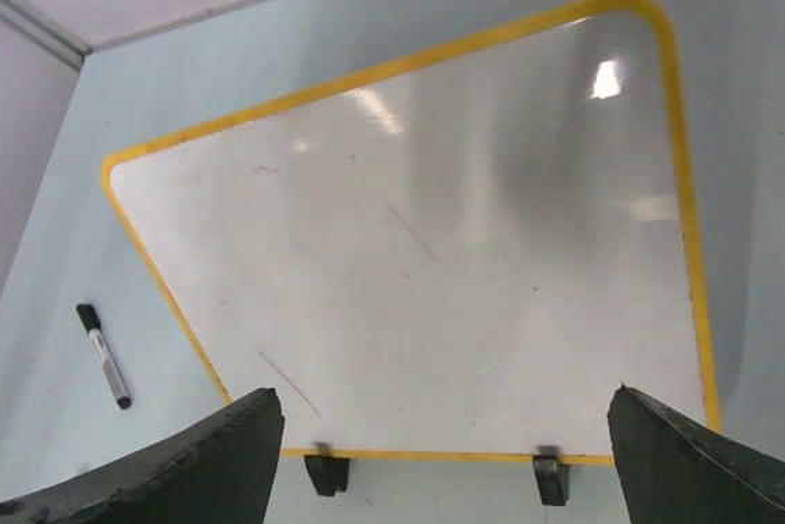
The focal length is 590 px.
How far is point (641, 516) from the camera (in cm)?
12.3
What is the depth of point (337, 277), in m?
0.300
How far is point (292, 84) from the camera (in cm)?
54.3
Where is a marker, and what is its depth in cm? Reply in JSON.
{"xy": [88, 315], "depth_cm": 57.4}
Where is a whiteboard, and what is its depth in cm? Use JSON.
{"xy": [415, 230], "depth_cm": 26.8}
